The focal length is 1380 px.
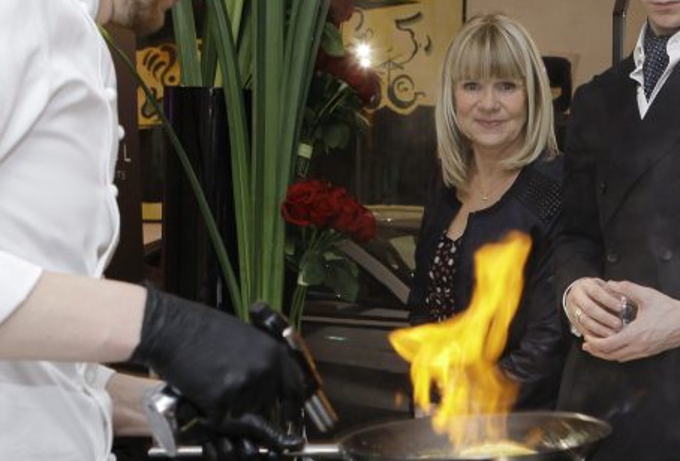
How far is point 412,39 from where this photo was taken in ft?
26.5

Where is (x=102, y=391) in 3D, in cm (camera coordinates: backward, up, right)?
(-146, -17, -25)

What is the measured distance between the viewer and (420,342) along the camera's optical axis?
229 centimetres

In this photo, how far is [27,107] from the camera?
1.23 meters

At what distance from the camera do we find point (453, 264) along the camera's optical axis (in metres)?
2.97

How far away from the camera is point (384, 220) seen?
4738 millimetres

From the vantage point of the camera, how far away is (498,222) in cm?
290

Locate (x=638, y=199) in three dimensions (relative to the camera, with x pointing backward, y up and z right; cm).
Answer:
(-249, 6, 54)

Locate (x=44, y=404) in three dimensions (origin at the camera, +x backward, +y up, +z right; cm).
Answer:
(-137, -17, -29)

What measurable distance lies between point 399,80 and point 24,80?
694 cm

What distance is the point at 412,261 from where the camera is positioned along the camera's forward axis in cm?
449

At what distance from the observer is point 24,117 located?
1233 millimetres

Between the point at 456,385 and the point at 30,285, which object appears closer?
the point at 30,285

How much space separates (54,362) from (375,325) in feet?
8.70

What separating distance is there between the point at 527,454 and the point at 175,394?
52 centimetres

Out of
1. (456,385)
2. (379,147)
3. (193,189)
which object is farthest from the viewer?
(379,147)

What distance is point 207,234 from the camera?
2.58 m

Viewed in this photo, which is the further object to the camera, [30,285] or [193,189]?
[193,189]

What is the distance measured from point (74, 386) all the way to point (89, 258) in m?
0.13

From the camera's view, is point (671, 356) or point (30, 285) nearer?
point (30, 285)

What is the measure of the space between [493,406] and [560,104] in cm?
560

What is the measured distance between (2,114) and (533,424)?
904mm

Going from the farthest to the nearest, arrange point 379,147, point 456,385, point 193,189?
1. point 379,147
2. point 193,189
3. point 456,385
